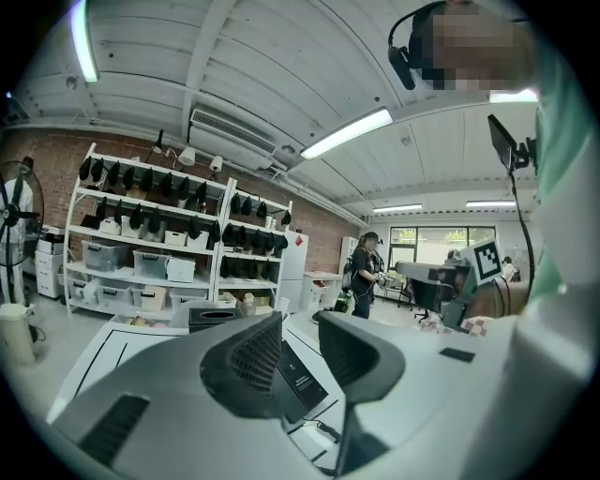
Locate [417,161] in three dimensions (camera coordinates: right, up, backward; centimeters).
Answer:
(205.5, 140.4, -184.4)

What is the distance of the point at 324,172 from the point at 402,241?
11.678 feet

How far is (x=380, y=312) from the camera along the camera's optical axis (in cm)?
327.4

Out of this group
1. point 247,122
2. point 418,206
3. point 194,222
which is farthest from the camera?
point 418,206

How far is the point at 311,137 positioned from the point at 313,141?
0.283 ft

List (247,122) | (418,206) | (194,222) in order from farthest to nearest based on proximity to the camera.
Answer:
(418,206) → (247,122) → (194,222)

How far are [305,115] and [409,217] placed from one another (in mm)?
4483

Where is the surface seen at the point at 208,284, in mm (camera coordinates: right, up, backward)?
(-1199, -561, -1638)

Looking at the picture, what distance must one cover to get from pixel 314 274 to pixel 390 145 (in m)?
3.078

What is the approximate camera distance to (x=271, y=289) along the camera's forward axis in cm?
252.4

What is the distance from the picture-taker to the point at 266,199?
2.935 m

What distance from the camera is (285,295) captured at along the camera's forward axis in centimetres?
252.4

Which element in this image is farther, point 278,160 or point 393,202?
point 393,202

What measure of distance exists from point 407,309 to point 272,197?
489.7 centimetres

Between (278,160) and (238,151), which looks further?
(278,160)

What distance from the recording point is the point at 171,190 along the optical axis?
146.4 cm

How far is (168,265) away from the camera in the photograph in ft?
4.302

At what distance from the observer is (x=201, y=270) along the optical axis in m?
2.011

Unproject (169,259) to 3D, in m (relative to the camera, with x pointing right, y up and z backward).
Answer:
(-1.553, -0.205, -1.328)

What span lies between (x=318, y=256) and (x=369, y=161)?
9.014 ft

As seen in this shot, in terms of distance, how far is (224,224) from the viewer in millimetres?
1747

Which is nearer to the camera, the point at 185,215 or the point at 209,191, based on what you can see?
the point at 185,215

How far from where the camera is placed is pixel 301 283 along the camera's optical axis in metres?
2.766
